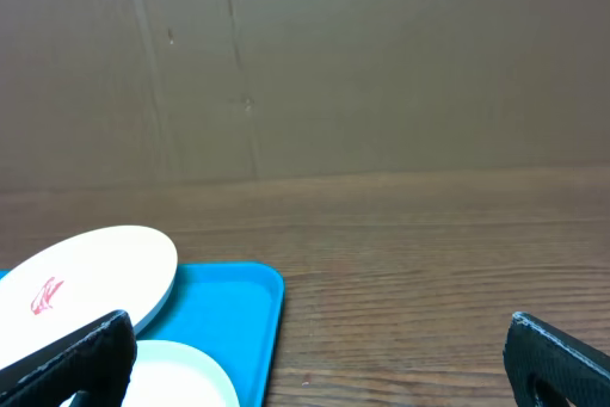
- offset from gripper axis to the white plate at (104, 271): Left: 9.3 inches, down: 7.3 inches
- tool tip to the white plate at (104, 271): 16.0 inches
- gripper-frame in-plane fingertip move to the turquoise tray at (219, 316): Left: 3.7 inches, down: 7.3 inches
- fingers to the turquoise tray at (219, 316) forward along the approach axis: 8.1 inches
